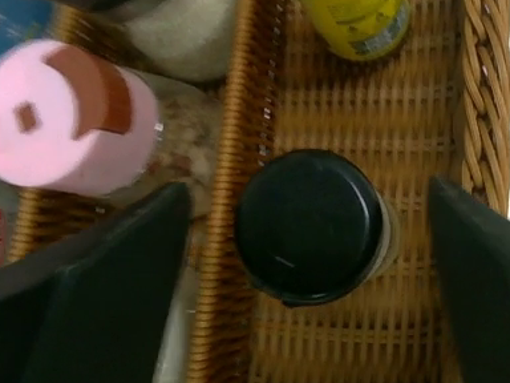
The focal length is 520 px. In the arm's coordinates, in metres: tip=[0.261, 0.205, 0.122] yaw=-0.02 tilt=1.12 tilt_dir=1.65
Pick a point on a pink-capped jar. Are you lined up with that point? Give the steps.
Pink-capped jar: at (67, 121)
Going straight down, the gripper lands at: (307, 190)
Offset right in the picture ≈ -0.071 m
Offset up in the picture ≈ 0.022 m
Picture right, in the arm's axes = (cos(yaw), sin(yaw)) = (cos(-0.02), sin(-0.02)) = (1.000, -0.020)
Picture up, in the arm's axes = (-sin(yaw), cos(yaw)) = (0.020, 1.000)
Move = offset right × picture right + offset up × picture up = -0.071 × (1.000, -0.020) + 0.022 × (0.020, 1.000) = (-0.071, 0.023) m
Goal = tip + move = (0.261, 0.205) + (-0.071, 0.023) = (0.190, 0.228) m
Distance to move = √((-0.071)² + 0.023²) = 0.075 m
Lined up (within 0.02 m)? 0.075 ≥ 0.02, so no
